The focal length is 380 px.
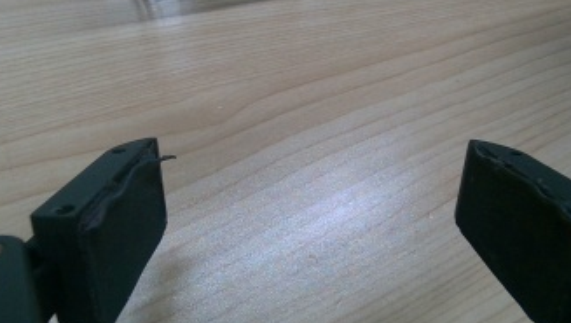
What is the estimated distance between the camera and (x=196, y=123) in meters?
0.153

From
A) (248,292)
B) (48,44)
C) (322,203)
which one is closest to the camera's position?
(248,292)

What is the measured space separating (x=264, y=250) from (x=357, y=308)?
0.116ft

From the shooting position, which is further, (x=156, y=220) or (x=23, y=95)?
(x=23, y=95)

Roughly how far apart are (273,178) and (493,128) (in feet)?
0.364

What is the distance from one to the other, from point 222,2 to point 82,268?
0.166 metres

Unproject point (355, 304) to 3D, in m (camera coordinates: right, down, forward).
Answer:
(0.023, 0.046, 0.122)

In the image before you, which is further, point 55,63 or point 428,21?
point 428,21

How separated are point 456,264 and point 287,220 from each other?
6.3 centimetres

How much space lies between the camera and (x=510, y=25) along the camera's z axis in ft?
0.759

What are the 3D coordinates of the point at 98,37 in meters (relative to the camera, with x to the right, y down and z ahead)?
(-0.084, -0.056, 0.171)

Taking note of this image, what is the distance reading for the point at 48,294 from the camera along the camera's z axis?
0.069m

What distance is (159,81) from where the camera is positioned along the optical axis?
0.163 metres

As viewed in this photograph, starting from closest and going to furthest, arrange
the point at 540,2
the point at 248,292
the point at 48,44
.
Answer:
1. the point at 248,292
2. the point at 48,44
3. the point at 540,2

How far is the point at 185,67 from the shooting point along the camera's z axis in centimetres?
16.9

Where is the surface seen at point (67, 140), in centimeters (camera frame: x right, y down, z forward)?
(-8.0, -0.8, 13.9)

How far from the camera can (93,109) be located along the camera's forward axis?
14.9cm

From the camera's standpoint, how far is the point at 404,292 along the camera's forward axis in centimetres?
12.6

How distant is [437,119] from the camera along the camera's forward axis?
17.6 centimetres

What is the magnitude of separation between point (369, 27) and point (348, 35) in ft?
0.053

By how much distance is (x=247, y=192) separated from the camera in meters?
0.139

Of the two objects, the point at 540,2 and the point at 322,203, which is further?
the point at 540,2

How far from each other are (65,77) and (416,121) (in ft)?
0.498
